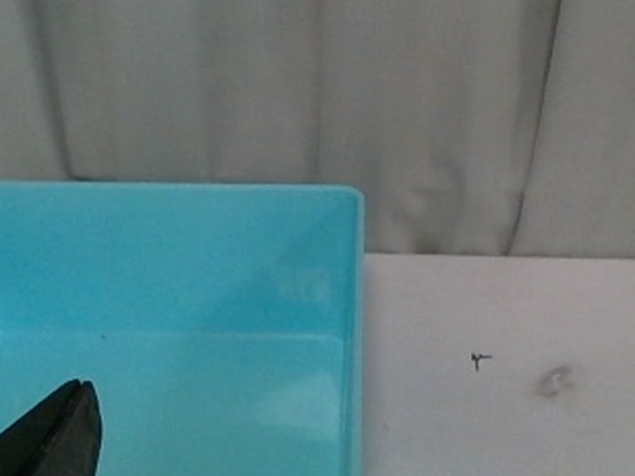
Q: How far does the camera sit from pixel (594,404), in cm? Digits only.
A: 46.6
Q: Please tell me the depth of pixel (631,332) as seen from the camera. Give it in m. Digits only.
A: 0.519
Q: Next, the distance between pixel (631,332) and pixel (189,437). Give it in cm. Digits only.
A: 28.1
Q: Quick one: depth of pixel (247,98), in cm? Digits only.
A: 52.1
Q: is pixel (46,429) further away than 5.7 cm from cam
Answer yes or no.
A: yes
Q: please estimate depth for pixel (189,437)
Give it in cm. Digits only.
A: 44.9
